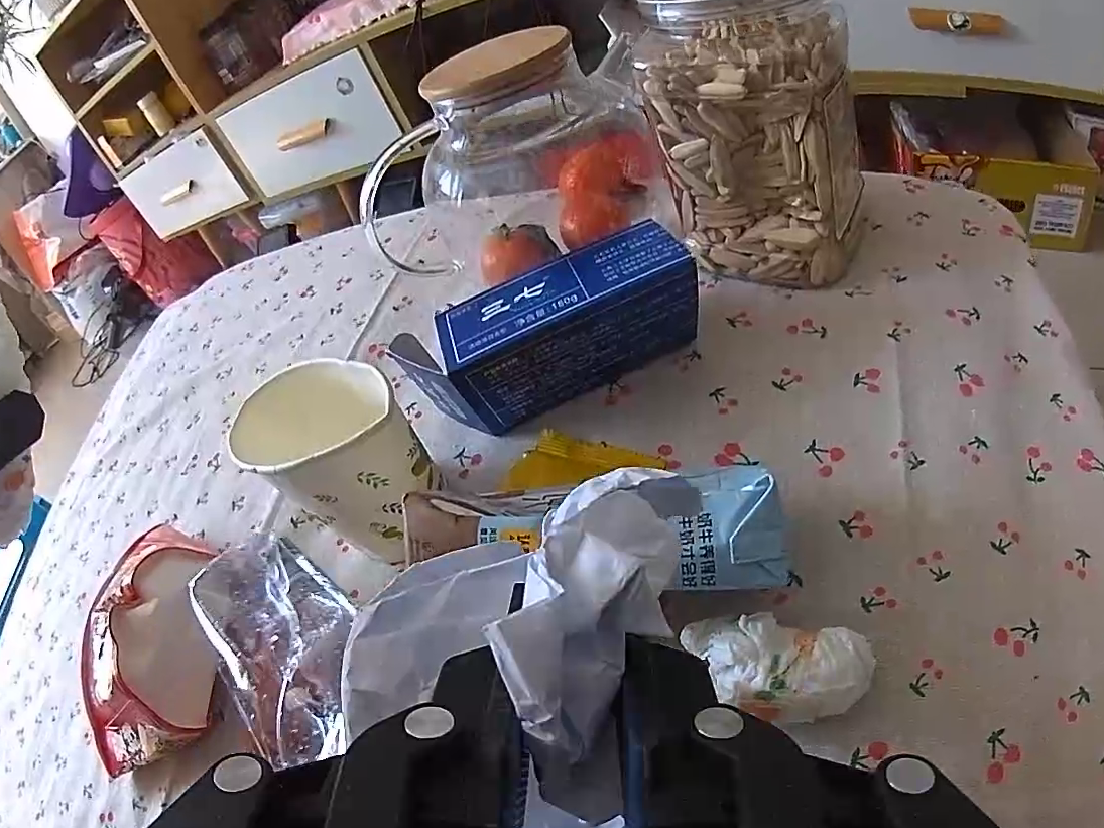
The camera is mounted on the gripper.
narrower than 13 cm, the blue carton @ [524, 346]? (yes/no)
Yes

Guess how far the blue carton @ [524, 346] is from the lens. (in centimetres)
The blue carton @ [524, 346] sits about 24.5 cm away.

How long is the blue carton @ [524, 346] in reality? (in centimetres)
Probably 12.6 cm.

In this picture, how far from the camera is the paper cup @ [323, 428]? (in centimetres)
Looks like 23.6 cm.

